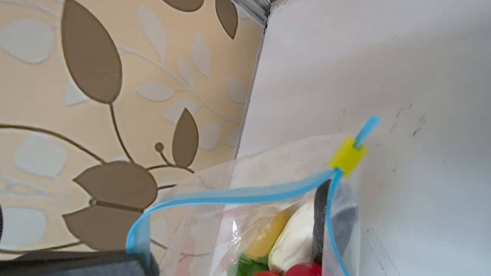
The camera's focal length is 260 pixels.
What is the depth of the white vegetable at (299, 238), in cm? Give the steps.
Real size ≈ 3.6 cm
Opposite edges: (284, 229), (311, 246)
Size in the image = √((311 − 284)² + (246 − 229)²) = 32 px
Depth = focal length × real size / size in the image = 260 × 3.6 / 32 = 29.2 cm
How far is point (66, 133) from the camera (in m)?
0.413
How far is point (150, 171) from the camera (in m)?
0.499
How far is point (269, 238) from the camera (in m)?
0.339
